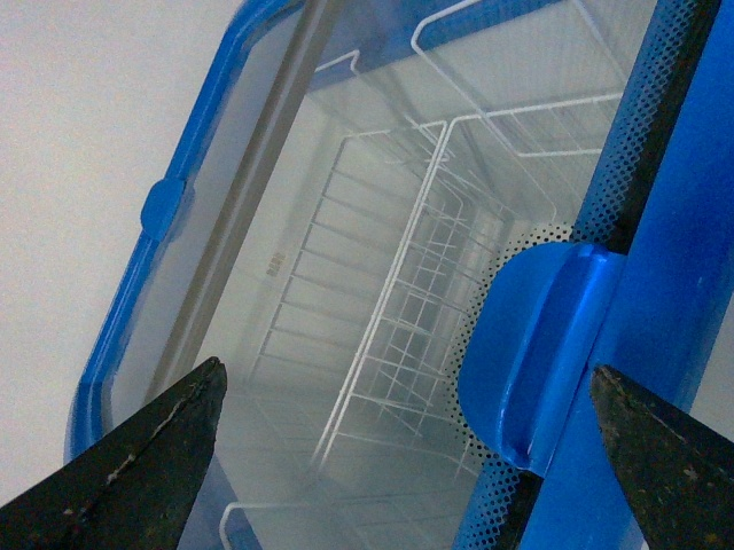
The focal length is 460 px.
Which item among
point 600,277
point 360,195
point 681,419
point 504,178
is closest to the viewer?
point 681,419

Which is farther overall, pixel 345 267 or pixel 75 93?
pixel 345 267

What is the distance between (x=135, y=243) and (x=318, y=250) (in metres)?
0.237

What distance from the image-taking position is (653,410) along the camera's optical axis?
0.082 m

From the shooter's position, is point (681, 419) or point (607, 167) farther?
point (607, 167)

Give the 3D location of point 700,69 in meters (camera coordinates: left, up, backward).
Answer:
(-0.107, 0.068, -0.145)

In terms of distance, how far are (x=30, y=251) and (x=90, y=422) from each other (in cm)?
22.3

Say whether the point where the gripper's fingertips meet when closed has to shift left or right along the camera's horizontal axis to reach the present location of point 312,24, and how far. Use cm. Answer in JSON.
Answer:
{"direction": "left", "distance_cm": 4.9}

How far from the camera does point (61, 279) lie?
1.801 ft

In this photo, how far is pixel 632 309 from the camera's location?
5.32 inches

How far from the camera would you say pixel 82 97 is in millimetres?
531

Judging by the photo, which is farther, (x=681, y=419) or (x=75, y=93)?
(x=75, y=93)

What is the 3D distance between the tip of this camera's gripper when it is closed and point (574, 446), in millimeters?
67

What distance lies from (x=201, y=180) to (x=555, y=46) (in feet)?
1.161

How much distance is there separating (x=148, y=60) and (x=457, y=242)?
46.3 centimetres

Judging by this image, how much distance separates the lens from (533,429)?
146 millimetres

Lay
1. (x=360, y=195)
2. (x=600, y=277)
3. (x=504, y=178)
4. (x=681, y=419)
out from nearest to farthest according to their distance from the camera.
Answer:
1. (x=681, y=419)
2. (x=600, y=277)
3. (x=504, y=178)
4. (x=360, y=195)

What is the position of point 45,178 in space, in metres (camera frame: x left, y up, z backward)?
(0.373, 0.120, -0.526)

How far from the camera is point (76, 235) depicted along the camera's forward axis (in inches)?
21.66

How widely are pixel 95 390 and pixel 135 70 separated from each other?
15.25 inches

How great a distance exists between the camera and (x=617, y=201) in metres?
0.159

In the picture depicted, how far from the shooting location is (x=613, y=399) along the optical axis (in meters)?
0.093

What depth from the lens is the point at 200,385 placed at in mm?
86

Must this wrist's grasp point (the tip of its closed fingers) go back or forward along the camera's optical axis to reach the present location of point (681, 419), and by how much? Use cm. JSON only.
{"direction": "back", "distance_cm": 2.2}

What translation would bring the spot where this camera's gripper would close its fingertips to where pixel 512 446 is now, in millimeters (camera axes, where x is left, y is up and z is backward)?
(-38, -32, -45)

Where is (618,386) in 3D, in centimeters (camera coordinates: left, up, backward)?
(-5.1, -2.1, -9.2)
